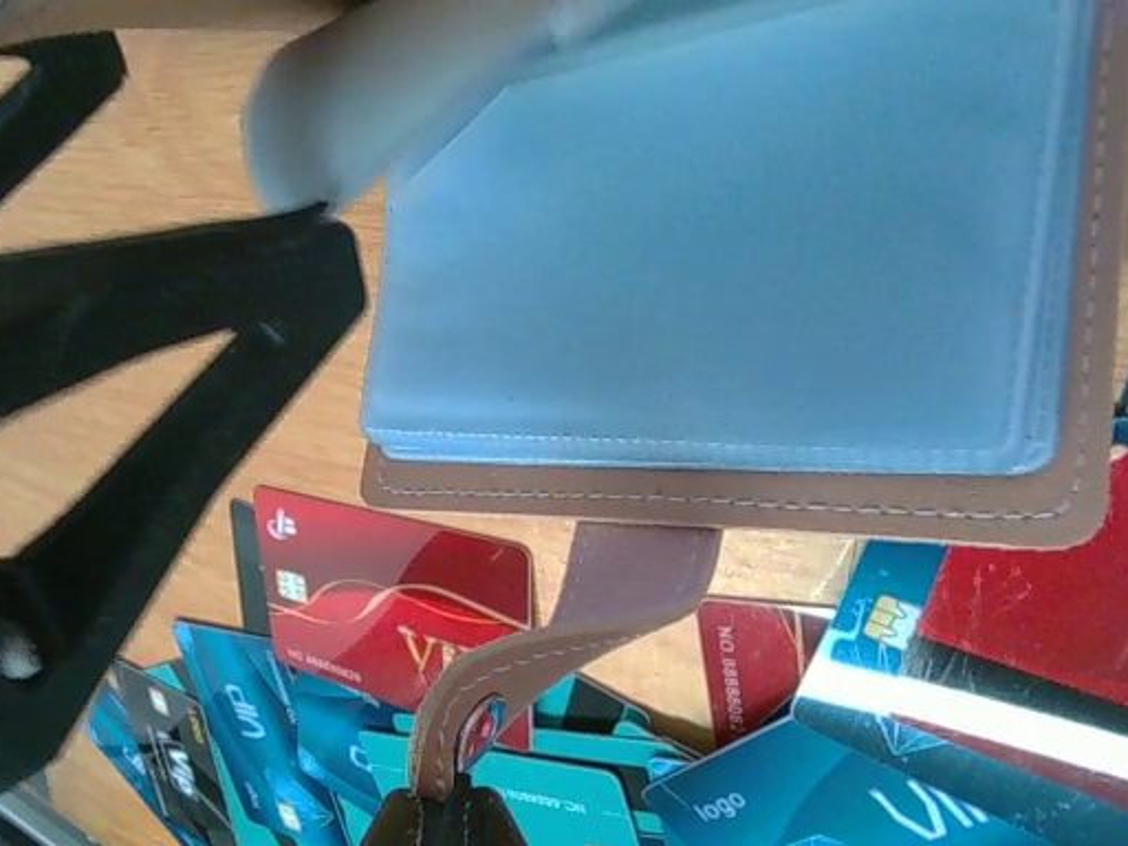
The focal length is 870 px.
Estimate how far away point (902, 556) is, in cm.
13.4
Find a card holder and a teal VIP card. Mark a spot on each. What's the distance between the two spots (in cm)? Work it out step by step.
Card holder: pixel (827, 307), depth ≈ 9.8 cm
Teal VIP card: pixel (571, 816), depth ≈ 20.6 cm
Difference across the image ≈ 9.5 cm
Depth difference = 20.6 - 9.8 = 10.8 cm
Straight-line distance = sqrt(difference across the image^2 + depth difference^2) = sqrt(9.5^2 + 10.8^2) = 14.4 cm
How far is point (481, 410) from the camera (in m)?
0.123
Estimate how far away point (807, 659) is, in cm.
15.7
